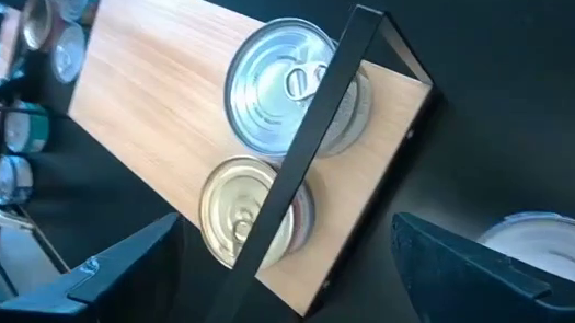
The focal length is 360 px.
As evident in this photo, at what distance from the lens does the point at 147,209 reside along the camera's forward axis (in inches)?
17.63

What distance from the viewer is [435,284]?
0.09 meters

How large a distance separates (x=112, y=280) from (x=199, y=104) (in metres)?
0.30

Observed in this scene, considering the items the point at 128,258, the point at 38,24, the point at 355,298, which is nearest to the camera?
the point at 128,258

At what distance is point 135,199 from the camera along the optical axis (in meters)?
0.46

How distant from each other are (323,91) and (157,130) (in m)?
0.29

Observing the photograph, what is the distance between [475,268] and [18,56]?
77.0 cm

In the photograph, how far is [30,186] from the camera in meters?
0.59

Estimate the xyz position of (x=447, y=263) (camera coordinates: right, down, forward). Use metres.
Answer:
(0.036, 0.023, 0.081)

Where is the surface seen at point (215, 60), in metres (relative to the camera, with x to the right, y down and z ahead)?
(-0.070, -0.096, 0.341)

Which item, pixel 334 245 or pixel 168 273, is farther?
pixel 334 245

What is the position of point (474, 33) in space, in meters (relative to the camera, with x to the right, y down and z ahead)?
(0.138, -0.095, 0.277)

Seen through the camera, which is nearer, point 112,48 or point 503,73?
point 503,73

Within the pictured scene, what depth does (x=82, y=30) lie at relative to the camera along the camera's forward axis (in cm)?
48.2

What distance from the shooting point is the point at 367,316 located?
0.31m

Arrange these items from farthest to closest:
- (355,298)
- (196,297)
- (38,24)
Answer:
(38,24) > (196,297) > (355,298)

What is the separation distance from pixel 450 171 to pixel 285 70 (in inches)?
5.98

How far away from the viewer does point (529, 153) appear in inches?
10.22

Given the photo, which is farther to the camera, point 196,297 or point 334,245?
point 196,297

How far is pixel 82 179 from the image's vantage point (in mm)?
522

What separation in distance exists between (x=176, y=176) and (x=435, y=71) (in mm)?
257

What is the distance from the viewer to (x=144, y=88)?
388mm

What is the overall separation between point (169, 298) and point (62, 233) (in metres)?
0.58
